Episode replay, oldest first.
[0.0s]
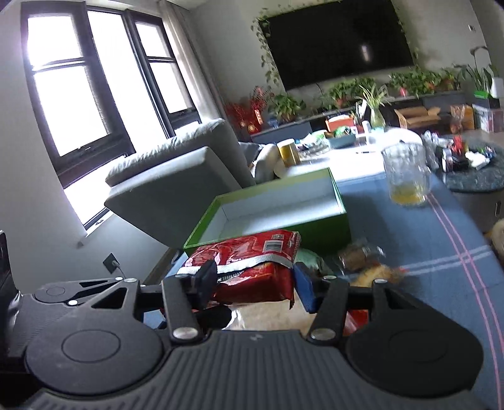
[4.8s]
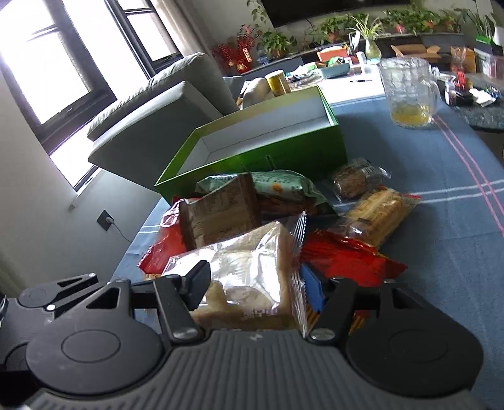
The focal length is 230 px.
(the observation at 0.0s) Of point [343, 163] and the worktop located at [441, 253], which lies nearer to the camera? The worktop located at [441, 253].
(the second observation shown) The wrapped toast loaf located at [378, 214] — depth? 17.6 cm.
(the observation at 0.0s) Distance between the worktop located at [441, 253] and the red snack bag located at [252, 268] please 28.6 cm.
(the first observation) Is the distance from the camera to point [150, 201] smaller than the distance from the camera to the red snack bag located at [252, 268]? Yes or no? No.
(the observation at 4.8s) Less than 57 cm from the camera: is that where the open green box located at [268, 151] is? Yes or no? Yes.
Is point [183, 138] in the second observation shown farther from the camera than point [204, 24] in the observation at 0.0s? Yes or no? No.
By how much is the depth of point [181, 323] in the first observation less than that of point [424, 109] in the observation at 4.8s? 19.6 cm.
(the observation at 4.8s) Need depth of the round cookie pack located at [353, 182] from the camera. 23.9 cm.
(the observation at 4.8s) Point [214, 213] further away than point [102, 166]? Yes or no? No.
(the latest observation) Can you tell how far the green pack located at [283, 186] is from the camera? 19.6 cm.
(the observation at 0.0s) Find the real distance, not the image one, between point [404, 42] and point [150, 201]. 292.9 cm.
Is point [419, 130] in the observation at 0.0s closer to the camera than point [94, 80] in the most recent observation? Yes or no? No.
